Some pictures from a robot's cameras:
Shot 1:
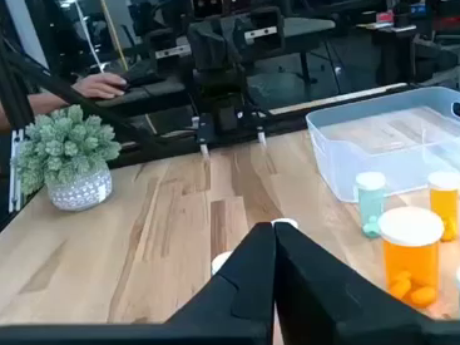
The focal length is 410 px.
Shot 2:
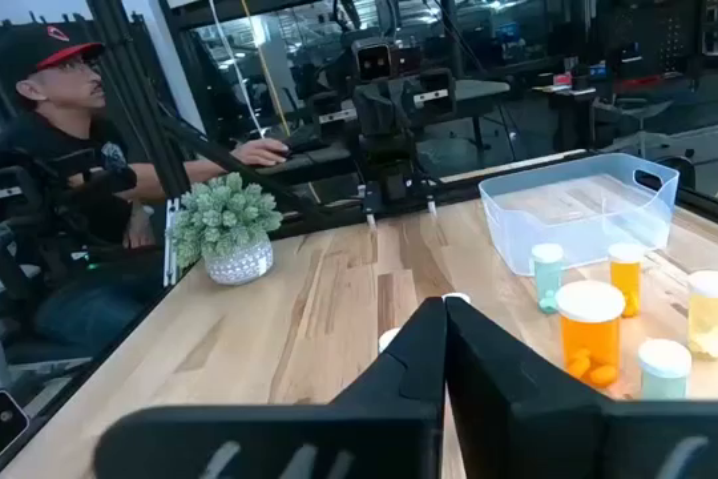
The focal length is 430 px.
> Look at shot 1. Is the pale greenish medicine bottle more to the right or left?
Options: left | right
right
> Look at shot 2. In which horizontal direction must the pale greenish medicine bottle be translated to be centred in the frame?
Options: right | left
left
